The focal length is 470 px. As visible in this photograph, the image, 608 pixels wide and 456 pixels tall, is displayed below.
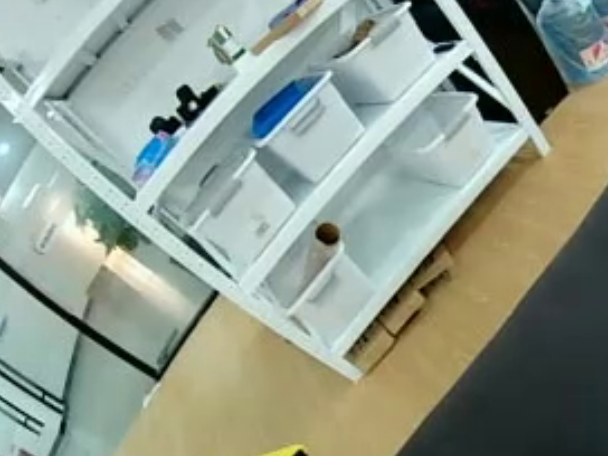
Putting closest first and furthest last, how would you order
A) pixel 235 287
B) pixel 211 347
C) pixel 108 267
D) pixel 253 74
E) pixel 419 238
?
pixel 253 74 < pixel 235 287 < pixel 419 238 < pixel 211 347 < pixel 108 267

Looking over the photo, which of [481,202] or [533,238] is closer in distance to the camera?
[533,238]

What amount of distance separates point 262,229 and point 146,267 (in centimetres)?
185.9

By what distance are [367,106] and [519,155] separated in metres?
0.66

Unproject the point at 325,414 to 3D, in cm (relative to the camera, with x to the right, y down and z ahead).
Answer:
(4.8, 65.2, 158.7)

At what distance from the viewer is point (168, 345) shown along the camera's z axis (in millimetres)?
3114

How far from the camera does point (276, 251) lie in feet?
4.61

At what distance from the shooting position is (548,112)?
175.1cm

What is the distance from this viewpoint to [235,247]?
1.39m

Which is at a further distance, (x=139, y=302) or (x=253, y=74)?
(x=139, y=302)

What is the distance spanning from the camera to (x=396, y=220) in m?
1.72

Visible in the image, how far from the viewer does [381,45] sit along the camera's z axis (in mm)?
1369

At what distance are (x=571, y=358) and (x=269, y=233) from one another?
1143 mm

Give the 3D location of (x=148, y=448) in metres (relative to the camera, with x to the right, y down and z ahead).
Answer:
(-1.047, 1.245, 2.563)

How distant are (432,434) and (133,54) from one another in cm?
163.6

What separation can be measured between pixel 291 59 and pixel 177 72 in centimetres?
42.6

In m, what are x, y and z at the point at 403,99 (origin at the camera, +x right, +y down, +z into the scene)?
(0.287, -0.399, 1.400)

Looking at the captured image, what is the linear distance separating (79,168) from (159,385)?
7.168 feet

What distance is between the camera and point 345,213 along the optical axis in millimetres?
1961

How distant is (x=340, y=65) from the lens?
1429mm

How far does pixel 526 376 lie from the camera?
1.089ft

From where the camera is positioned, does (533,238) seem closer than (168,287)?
Yes

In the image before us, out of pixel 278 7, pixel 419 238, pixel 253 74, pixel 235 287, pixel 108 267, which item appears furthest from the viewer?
pixel 108 267
